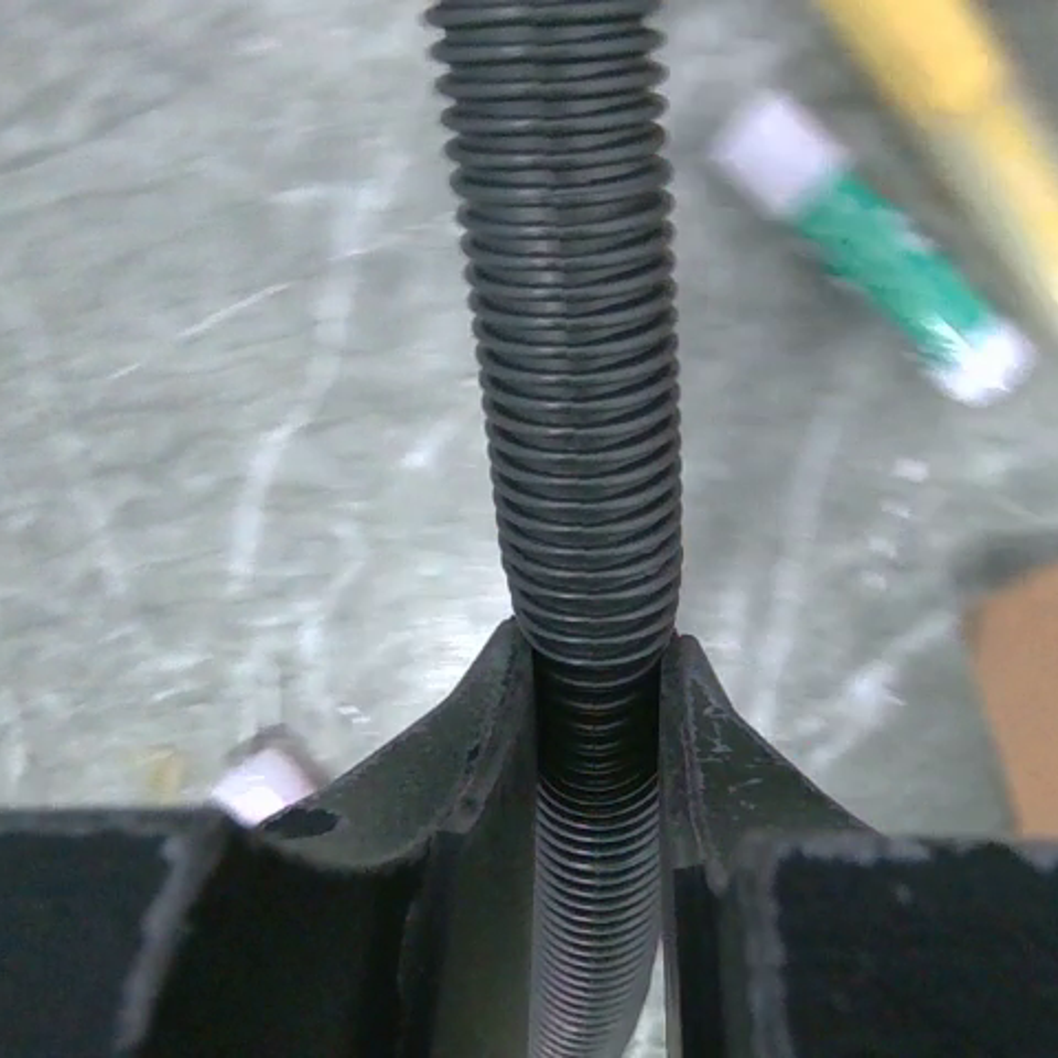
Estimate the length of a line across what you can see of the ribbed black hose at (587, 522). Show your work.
Real size ≈ 2.2 cm
Endpoints: (498, 531), (680, 513)
Apparent size = √((680 - 498)² + (531 - 513)²) = 183 px
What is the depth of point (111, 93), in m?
0.218
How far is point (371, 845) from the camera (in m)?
0.069
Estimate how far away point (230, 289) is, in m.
0.231
